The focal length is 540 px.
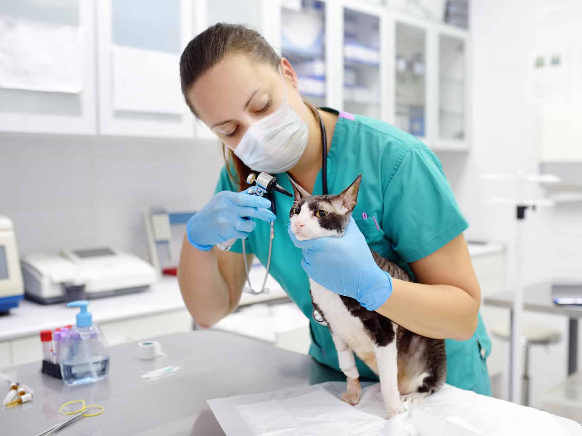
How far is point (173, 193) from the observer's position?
2.71 meters

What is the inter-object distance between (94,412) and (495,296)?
195 centimetres

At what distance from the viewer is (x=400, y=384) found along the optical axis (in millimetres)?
931

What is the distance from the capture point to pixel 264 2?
99.0 inches

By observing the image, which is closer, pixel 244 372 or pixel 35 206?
pixel 244 372

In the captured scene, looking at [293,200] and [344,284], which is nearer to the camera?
[344,284]

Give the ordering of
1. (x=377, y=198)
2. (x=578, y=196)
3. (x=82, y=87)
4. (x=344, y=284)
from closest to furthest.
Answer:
(x=344, y=284) → (x=377, y=198) → (x=82, y=87) → (x=578, y=196)

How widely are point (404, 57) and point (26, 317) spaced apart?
2.51 meters

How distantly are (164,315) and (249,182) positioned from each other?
1148 millimetres

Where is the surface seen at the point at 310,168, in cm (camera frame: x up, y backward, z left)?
(10, -113, -4)

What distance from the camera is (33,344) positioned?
1.74 m

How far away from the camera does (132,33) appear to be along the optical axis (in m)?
2.16

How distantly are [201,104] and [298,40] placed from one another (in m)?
1.83

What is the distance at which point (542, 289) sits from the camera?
102 inches

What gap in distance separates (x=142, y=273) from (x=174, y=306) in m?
0.26

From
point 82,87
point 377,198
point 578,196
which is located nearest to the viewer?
point 377,198

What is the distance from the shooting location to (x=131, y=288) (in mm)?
2201

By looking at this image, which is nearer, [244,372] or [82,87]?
[244,372]

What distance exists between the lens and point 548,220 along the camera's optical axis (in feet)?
10.8

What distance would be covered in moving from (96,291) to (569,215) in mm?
2706

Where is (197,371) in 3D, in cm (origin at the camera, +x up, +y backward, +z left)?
(-33, -117, 20)

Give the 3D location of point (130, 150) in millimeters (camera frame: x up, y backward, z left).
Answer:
(324, -2556, 763)

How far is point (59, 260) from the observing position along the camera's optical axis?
215 centimetres
